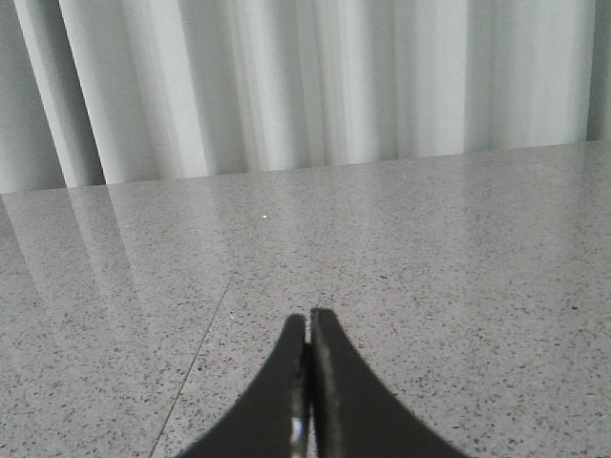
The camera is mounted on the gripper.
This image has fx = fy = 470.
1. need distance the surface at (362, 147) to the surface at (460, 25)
About 203 mm, straight-line.
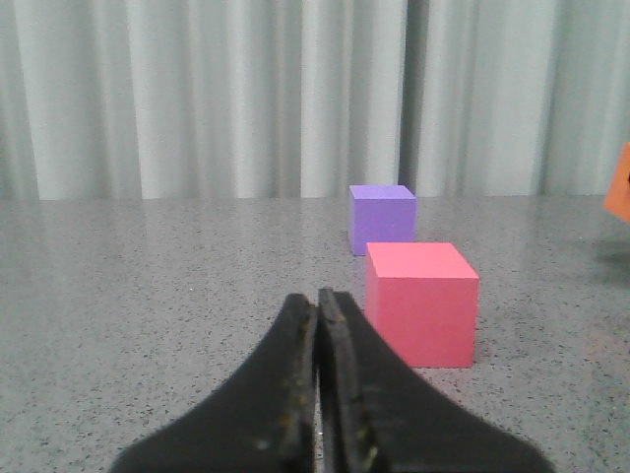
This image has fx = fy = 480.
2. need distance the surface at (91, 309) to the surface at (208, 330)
About 102 mm, straight-line.
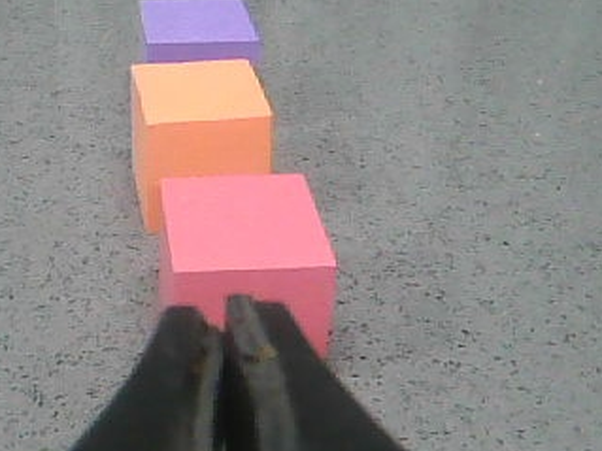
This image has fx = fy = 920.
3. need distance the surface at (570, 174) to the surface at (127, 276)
About 252 mm, straight-line.
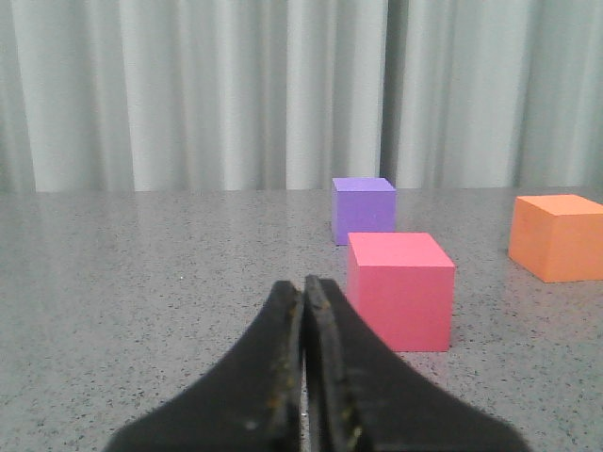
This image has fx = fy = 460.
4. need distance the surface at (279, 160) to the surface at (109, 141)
About 262 mm, straight-line.
